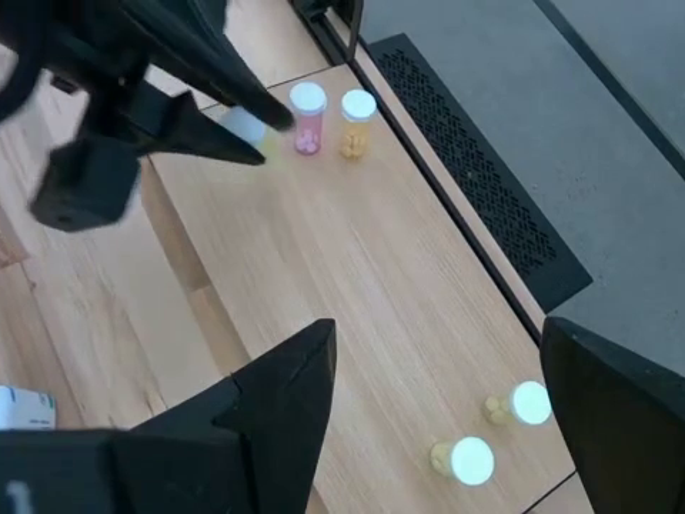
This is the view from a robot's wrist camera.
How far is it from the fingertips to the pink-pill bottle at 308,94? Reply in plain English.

Measured from the fingertips, the pink-pill bottle at 308,94 is 291 mm away.

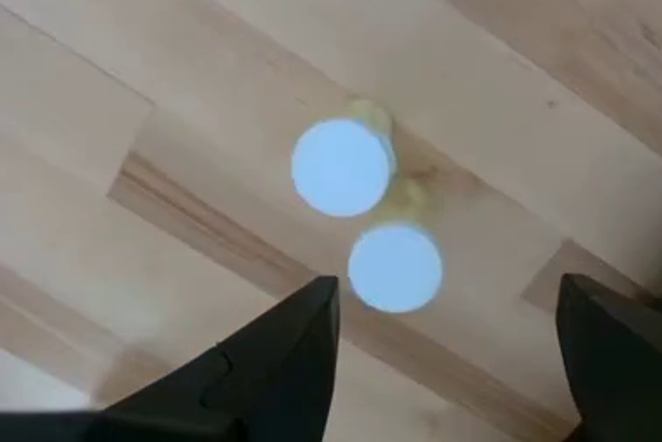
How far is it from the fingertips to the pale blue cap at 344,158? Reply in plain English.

Measured from the fingertips, the pale blue cap at 344,158 is 54 mm away.

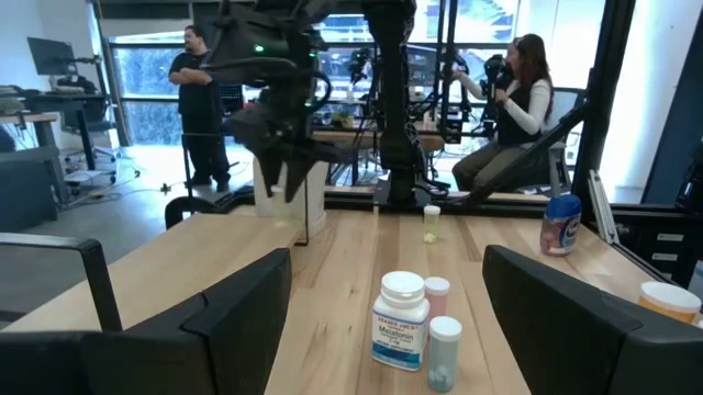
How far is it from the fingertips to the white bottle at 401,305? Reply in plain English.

Measured from the fingertips, the white bottle at 401,305 is 217 mm away.

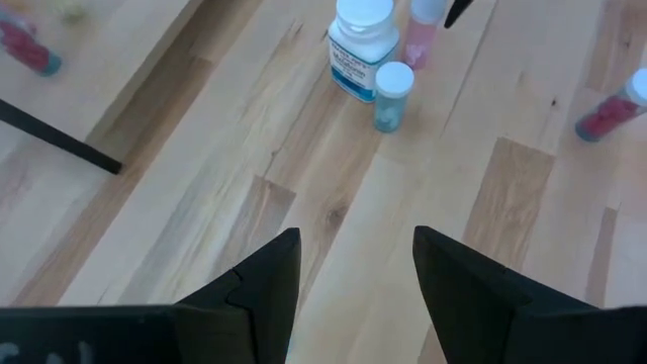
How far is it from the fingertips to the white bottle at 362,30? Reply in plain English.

Measured from the fingertips, the white bottle at 362,30 is 165 mm away.

